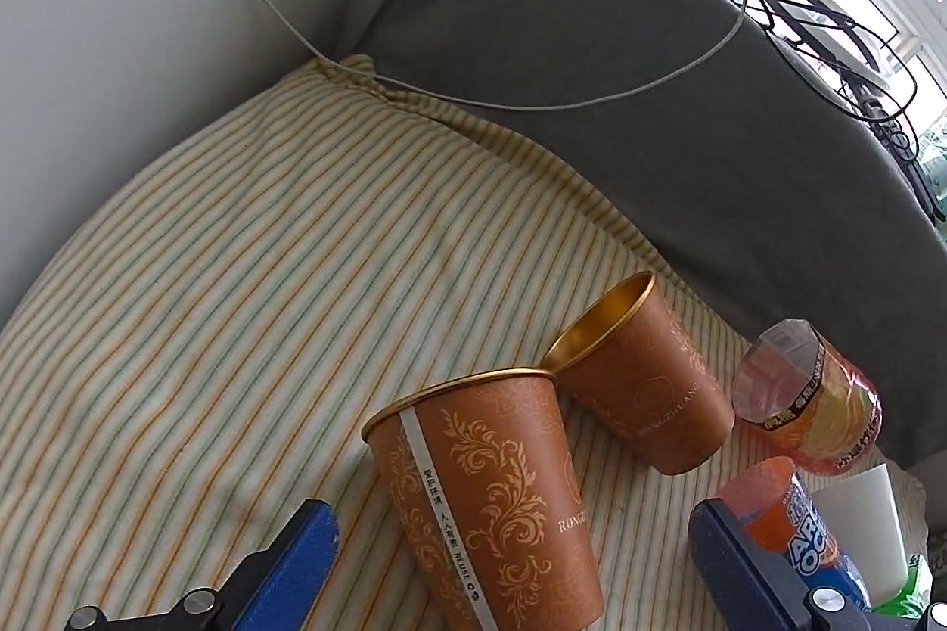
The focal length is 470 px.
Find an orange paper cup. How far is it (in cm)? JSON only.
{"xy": [475, 464], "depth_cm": 13.1}
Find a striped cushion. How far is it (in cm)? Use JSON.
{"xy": [349, 245], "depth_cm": 21.7}
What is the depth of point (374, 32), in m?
0.288
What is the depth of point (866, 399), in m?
0.250
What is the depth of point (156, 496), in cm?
12.6
